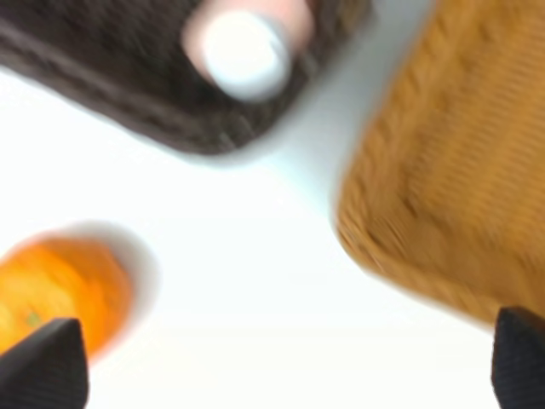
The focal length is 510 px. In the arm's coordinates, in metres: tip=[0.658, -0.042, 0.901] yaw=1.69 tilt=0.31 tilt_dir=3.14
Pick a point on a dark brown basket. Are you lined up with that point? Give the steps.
Dark brown basket: pixel (103, 77)
Spot straight below the gripper: (266, 238)
Gap right in the picture ≈ -0.065 m
Gap up in the picture ≈ 0.073 m
Picture right, in the arm's axes = (cos(yaw), sin(yaw)) = (cos(1.69), sin(1.69)) = (-0.119, 0.993)
Picture up, in the arm's axes = (-sin(yaw), cos(yaw)) = (-0.993, -0.119)
Move = gap right × picture right + gap up × picture up = -0.065 × (-0.119, 0.993) + 0.073 × (-0.993, -0.119) = (-0.065, -0.073) m
Target = tip + move = (0.658, -0.042) + (-0.065, -0.073) = (0.593, -0.115) m
Length of the move = √((-0.065)² + (-0.073)²) = 0.098 m
Lined up (within 0.02 m)? 0.098 ≥ 0.02, so no
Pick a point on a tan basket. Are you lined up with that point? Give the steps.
Tan basket: pixel (443, 188)
Spot straight below the gripper: (266, 238)
Gap right in the picture ≈ 0.096 m
Gap up in the picture ≈ 0.027 m
Picture right, in the arm's axes = (cos(yaw), sin(yaw)) = (cos(1.69), sin(1.69)) = (-0.119, 0.993)
Picture up, in the arm's axes = (-sin(yaw), cos(yaw)) = (-0.993, -0.119)
Move = gap right × picture right + gap up × picture up = 0.096 × (-0.119, 0.993) + 0.027 × (-0.993, -0.119) = (-0.038, 0.092) m
Target = tip + move = (0.658, -0.042) + (-0.038, 0.092) = (0.620, 0.050) m
Length of the move = √((-0.038)² + 0.092²) = 0.100 m
Lined up (within 0.02 m)? 0.100 ≥ 0.02, so no
